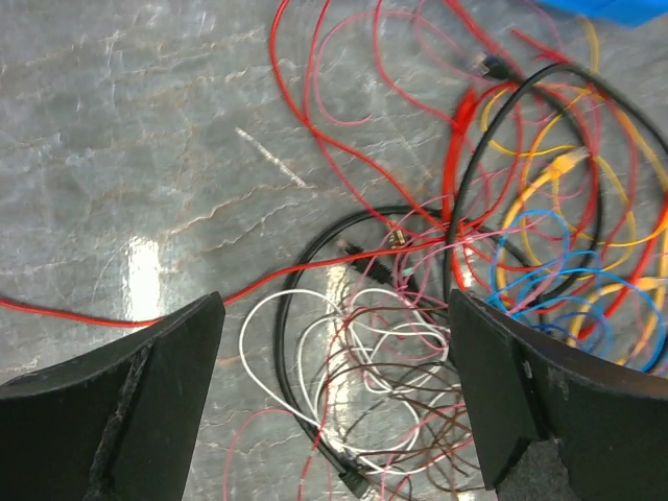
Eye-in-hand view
From this vantage point, how far off is the spot at x=289, y=172? In inches, please. Leave out the unit.
=> 10.8
how far away is the spot at x=538, y=272 from the camera in this shot
In inches, please. Leave out the unit.
=> 13.1
How far is it from the spot at x=257, y=418 over to the spot at x=152, y=66? In inches, please. Leave out the unit.
=> 9.3
I wonder if the spot at x=152, y=66 is further away from the camera than the spot at x=557, y=411.
=> Yes.
the depth at the spot at x=257, y=418? In inches, please. Leave out the unit.
=> 10.9
In three-dimensional space, how far apart are the spot at x=607, y=264 and the spot at x=557, y=411? In inches, please. Leave out the unit.
=> 13.5
Estimate the real-world distance between the spot at x=538, y=272 and the spot at x=289, y=172. In inches, please. Leave out the unit.
=> 8.5
What's the depth of the spot at x=607, y=264 in this frame? In inches, please. Leave out the unit.
=> 14.0
